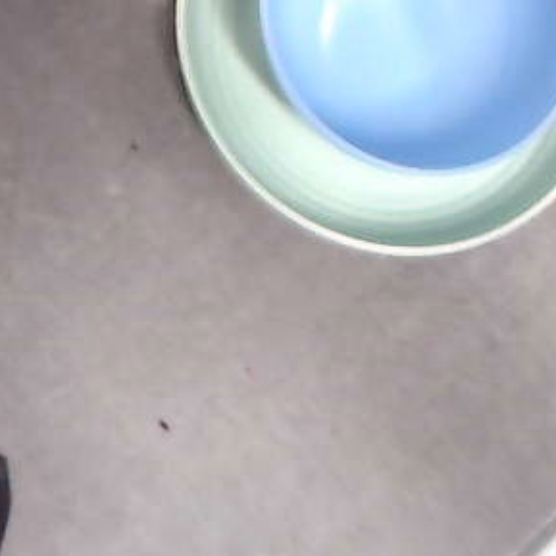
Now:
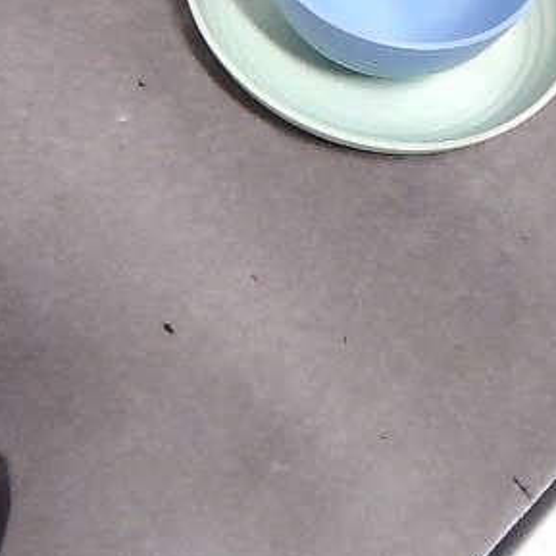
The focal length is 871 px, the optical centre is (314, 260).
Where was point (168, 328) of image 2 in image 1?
[163, 424]
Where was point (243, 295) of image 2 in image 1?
[236, 390]
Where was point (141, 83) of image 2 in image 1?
[133, 146]
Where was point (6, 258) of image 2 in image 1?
[2, 355]
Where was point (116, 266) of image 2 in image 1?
[111, 362]
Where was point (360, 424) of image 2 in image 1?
[342, 516]
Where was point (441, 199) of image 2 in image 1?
[437, 279]
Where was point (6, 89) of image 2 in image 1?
out of view
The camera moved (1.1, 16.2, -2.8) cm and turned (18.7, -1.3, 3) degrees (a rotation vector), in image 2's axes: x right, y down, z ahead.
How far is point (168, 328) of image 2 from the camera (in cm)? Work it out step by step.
Match in image 1: (163, 424)
Lens distortion: small
Without the rotation = (163, 424) rotated by (-18.7, 1.3, -3) degrees = (183, 757)
Parallax in y = 757 − 328 = 429 px
Pixels from centre = 757 − 260 = 497 px
Depth = (focal length × move down − pixels from centre × move ahead) ÷ parallax = (871 × 16.2 − 497 × (-2.8)) ÷ 429 = (14110.2 − (-1391.6)) ÷ 429 = 15501.8 ÷ 429 = 36.1 cm
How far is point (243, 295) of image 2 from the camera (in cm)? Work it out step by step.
Match in image 1: (236, 390)
Lens distortion: small
Without the rotation = (236, 390) rotated by (-18.7, 1.3, -3) degrees = (264, 711)
Parallax in y = 711 − 295 = 416 px
Pixels from centre = 711 − 260 = 451 px
Depth = (focal length × move down − pixels from centre × move ahead) ÷ parallax = (871 × 16.2 − 451 × (-2.8)) ÷ 416 = (14110.2 − (-1262.8)) ÷ 416 = 15373 ÷ 416 = 37.0 cm
